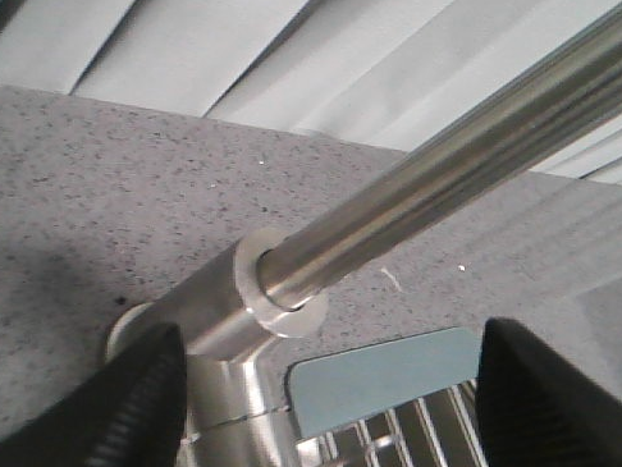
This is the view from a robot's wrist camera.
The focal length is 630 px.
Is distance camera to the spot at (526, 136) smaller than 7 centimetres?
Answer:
No
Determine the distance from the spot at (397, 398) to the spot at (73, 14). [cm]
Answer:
27.1 centimetres
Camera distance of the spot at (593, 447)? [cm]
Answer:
7.6 centimetres
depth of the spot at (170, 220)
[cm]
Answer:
33.1 centimetres
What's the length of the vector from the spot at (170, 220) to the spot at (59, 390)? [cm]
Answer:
10.2 centimetres
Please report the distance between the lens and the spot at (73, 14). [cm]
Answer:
27.4 centimetres
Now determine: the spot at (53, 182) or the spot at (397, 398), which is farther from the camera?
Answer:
The spot at (397, 398)
